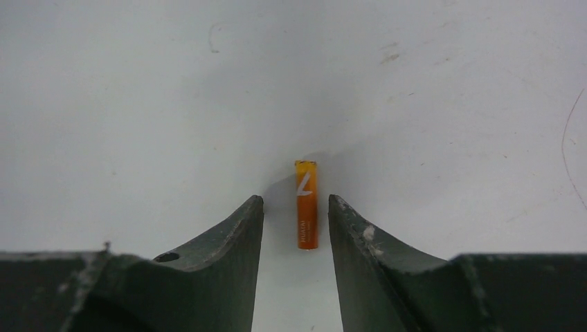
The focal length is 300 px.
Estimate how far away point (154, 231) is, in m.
0.150
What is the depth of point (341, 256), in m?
0.104
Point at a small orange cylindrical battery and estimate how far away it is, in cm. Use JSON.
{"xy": [306, 180], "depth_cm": 14.8}
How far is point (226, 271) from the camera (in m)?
0.070
